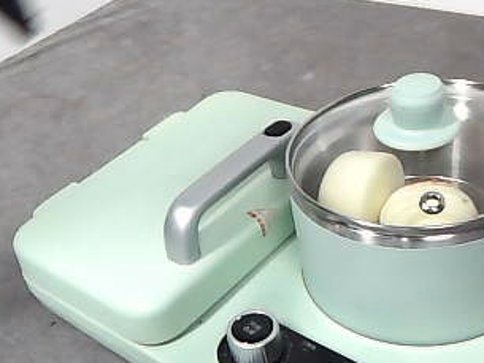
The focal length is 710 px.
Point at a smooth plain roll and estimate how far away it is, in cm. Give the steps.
Location: (361, 179)
Endpoints: (326, 171), (392, 193)
Span in pixels = sqrt((392 - 326)^2 + (193 - 171)^2) = 70 px
Physical span: about 4.4 cm
Distance = focal length * physical span / span in pixels = 710 * 4.4 / 70 = 44.6 cm
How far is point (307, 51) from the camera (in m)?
0.861
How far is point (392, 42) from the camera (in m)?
0.841
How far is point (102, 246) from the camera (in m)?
0.503
